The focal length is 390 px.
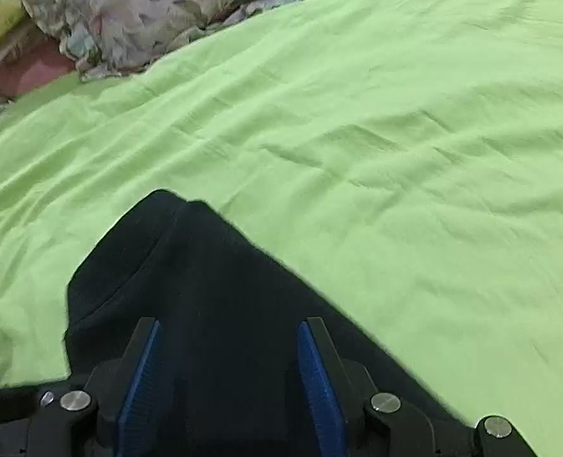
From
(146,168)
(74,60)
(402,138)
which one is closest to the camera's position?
(402,138)

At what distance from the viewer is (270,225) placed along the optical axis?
238mm

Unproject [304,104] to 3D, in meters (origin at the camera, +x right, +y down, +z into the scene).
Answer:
(0.018, -0.093, 0.284)

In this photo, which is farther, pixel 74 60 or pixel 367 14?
pixel 74 60

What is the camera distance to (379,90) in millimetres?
263

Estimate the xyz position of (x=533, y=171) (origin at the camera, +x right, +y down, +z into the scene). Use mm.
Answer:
(144, -31, 187)

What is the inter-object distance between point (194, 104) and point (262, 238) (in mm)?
169

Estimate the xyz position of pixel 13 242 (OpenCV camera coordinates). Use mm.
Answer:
(-268, 14, 328)

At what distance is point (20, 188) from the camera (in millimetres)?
364

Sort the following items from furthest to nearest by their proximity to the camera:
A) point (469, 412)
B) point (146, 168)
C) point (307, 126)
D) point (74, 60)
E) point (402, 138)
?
point (74, 60) → point (146, 168) → point (307, 126) → point (402, 138) → point (469, 412)

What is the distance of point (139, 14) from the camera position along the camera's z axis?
0.406m

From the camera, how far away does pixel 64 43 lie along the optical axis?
0.436m

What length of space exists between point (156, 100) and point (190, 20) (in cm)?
13.5

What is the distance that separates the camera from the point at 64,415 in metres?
0.066

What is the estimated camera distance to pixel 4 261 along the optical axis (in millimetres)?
316

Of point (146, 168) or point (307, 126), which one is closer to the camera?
point (307, 126)

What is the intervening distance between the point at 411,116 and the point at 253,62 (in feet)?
0.556

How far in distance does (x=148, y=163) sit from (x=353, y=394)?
282mm

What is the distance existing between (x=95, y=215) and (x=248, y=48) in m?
0.218

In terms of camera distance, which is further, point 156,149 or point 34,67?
point 34,67

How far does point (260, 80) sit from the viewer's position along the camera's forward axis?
319 millimetres

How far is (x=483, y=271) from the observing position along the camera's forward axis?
0.176 m

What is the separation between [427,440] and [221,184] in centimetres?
22.9
